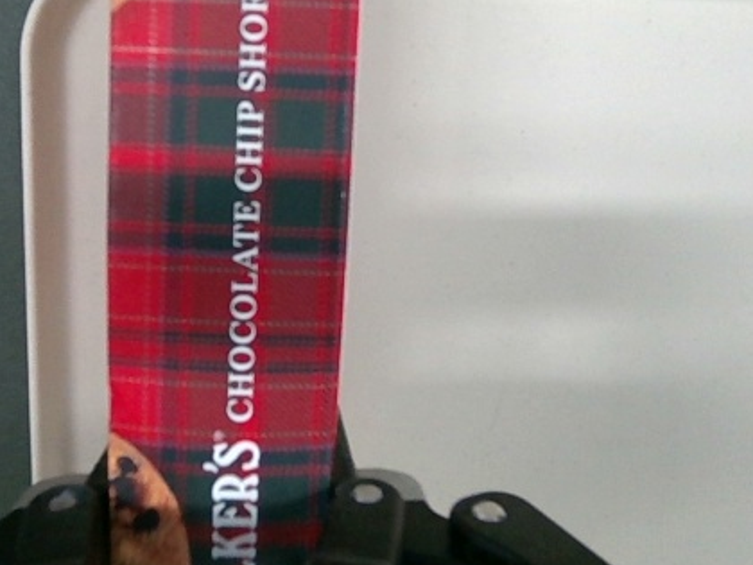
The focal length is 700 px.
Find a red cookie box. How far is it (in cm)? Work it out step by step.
Pixel: (235, 126)
Edge pixels: (107, 201), (347, 204)
Size in the image = sqrt((347 - 107)^2 + (204 - 201)^2) = 240 px
Physical size: about 3.9 cm
Depth = focal length * physical size / size in the image = 700 * 3.9 / 240 = 11.4 cm
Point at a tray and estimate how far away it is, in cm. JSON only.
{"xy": [594, 271], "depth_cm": 22.1}
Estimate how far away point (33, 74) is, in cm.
19.5
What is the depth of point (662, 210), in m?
0.219
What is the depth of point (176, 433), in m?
0.117
